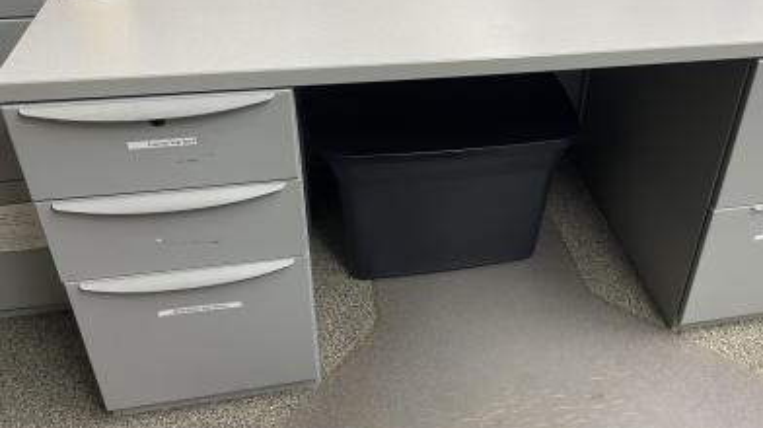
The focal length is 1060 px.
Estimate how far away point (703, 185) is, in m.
1.908
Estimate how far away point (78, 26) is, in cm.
162.4
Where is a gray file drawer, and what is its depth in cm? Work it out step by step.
Position in the image: (176, 228)
Edges: (49, 240), (304, 218)
Size in the image = sqrt((304 - 49)^2 + (240 - 218)^2) = 256 px
True size: about 40.3 cm
Depth = focal length * true size / size in the image = 1060 * 40.3 / 256 = 166.9 cm
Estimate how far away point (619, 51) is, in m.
1.643
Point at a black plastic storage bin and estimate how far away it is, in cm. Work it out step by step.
Position in the image: (440, 168)
Edges: (337, 178), (563, 150)
Size in the image = sqrt((563 - 337)^2 + (178 - 150)^2) = 228 px
True size: about 44.9 cm
Depth = focal length * true size / size in the image = 1060 * 44.9 / 228 = 208.7 cm
